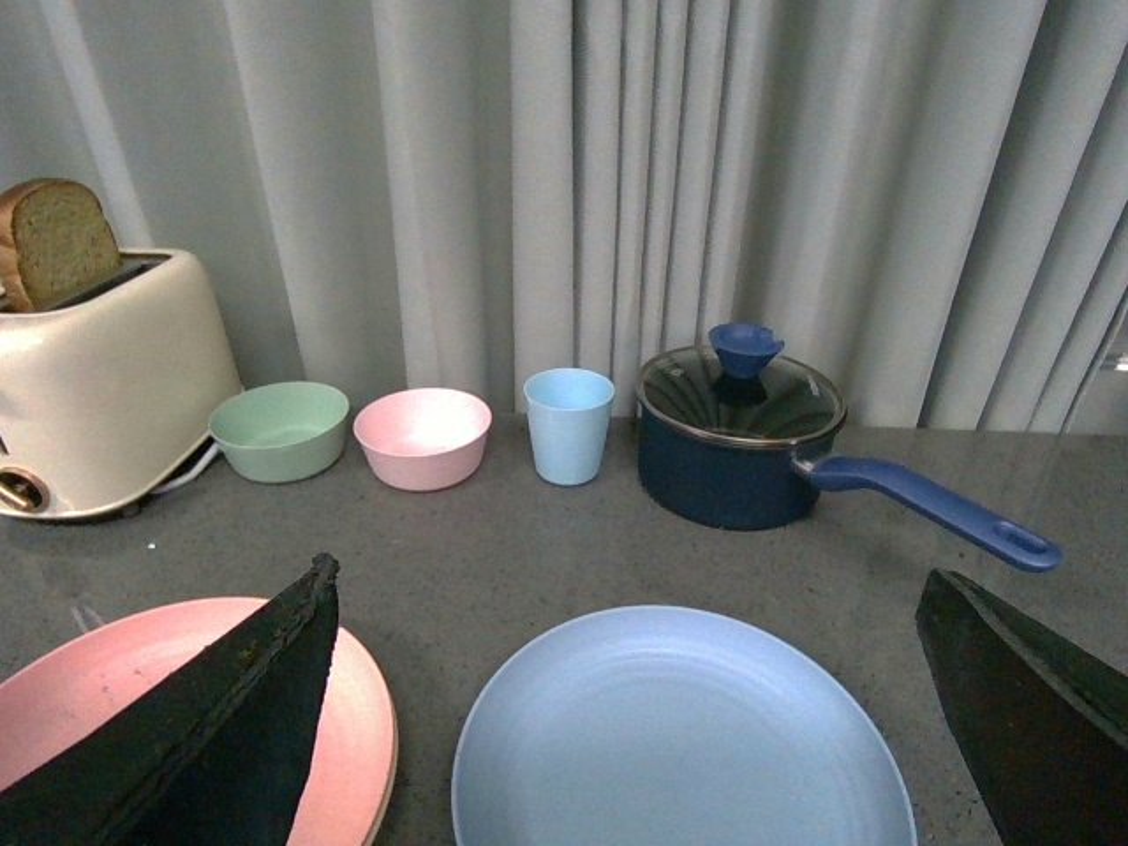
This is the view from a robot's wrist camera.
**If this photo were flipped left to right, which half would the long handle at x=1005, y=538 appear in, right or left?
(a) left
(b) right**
a

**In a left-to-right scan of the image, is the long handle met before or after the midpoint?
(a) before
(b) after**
b

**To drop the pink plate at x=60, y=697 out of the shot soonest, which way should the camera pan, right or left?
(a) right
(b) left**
a

